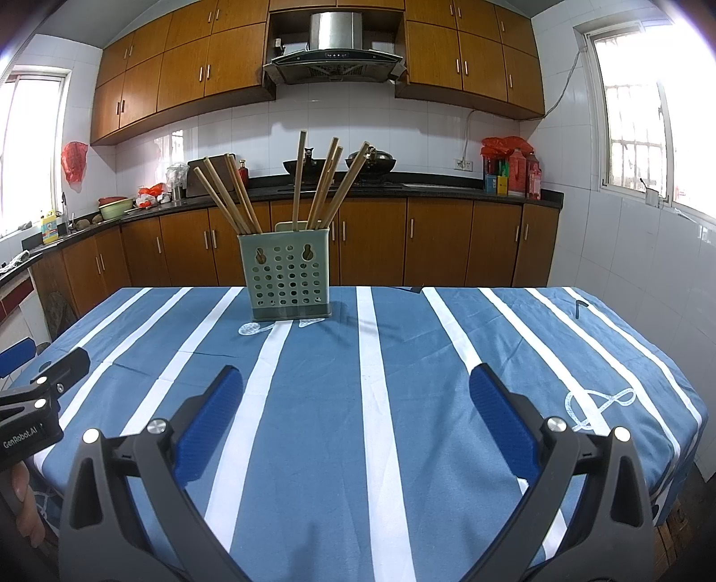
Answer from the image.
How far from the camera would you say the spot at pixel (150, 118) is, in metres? The depth is 1.279 metres.
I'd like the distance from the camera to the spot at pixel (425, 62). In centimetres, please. Approximately 127.2 centimetres.
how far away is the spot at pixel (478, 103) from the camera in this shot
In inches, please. 60.7 inches, roughly.
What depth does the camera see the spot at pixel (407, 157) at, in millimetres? About 1873 millimetres.
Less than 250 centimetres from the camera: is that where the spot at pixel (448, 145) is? yes
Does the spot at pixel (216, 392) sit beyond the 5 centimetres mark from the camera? yes
